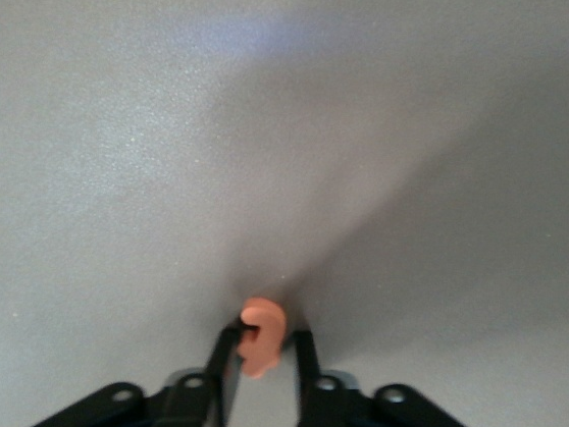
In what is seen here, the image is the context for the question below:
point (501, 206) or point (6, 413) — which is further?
point (6, 413)

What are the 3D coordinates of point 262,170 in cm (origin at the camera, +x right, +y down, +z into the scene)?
(-0.8, -1.5, 13.7)

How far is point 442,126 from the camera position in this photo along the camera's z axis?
12.9 centimetres

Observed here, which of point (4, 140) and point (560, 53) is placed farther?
point (4, 140)

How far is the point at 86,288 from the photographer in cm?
15.6

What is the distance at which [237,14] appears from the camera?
124 millimetres

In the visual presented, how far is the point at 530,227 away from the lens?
13.6 centimetres

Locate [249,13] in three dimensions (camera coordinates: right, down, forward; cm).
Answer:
(-1.1, -6.3, 12.4)

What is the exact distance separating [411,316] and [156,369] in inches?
4.15

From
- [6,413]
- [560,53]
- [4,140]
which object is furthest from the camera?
[6,413]

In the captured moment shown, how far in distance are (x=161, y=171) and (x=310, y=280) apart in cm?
6.7

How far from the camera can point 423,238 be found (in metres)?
0.140

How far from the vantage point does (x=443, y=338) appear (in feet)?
0.495

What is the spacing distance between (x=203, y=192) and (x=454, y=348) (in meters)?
0.113

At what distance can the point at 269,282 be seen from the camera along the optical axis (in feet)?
0.489

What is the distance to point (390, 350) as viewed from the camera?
15.4cm

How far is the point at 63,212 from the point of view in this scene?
0.483 ft

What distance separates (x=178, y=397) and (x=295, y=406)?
6.9 cm

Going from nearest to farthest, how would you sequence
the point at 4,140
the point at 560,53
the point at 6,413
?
the point at 560,53
the point at 4,140
the point at 6,413

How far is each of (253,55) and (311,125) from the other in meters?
0.029

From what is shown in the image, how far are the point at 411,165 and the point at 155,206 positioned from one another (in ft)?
0.301

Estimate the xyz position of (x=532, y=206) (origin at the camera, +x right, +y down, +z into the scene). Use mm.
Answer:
(87, -2, 134)
